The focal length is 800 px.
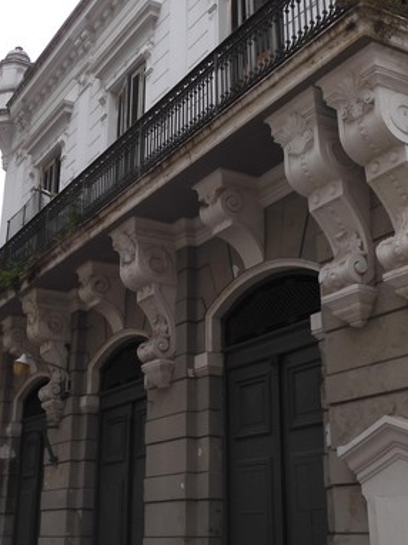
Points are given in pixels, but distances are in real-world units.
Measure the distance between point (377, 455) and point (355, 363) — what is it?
0.91m

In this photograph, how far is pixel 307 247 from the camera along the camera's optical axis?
28.1ft

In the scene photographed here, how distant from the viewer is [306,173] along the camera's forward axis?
749 centimetres

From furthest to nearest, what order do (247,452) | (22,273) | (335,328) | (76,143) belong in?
(76,143)
(22,273)
(247,452)
(335,328)

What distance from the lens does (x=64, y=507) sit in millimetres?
11997

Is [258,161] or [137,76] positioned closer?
[258,161]

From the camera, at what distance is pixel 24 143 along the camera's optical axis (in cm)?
1861

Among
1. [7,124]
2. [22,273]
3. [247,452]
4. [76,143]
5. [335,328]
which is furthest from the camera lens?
[7,124]

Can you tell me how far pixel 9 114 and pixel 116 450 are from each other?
10.5 m

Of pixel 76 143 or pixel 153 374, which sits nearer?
pixel 153 374

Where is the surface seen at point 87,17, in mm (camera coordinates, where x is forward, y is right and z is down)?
(15209, -2270, -4975)

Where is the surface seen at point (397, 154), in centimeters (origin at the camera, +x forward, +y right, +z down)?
(685, 165, -101)

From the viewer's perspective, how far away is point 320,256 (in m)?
8.22

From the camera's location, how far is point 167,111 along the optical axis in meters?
10.2

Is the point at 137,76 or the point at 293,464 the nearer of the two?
the point at 293,464

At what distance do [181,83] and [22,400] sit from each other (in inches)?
312

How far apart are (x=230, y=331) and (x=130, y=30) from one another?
655 centimetres

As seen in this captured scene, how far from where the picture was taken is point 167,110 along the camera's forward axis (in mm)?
10228

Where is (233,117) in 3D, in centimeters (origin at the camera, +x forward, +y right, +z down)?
(814, 30, -160)

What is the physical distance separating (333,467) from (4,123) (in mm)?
14529

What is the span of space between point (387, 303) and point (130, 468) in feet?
18.0

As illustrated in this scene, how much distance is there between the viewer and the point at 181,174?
29.7 ft

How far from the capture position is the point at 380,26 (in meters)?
6.80
